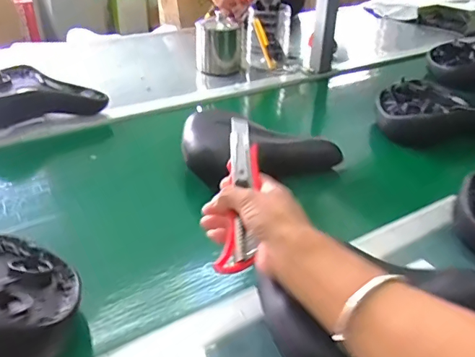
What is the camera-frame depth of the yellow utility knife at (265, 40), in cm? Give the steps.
Opposite edges: (254, 17), (273, 69)
Actual size across the view ~ 13.5 cm
Size in pixels = sqrt((273 - 254)**2 + (69 - 17)**2) = 55 px
Focal length ~ 470 px
Depth = focal length * actual size / size in pixels = 470 * 13.5 / 55 = 115.4 cm
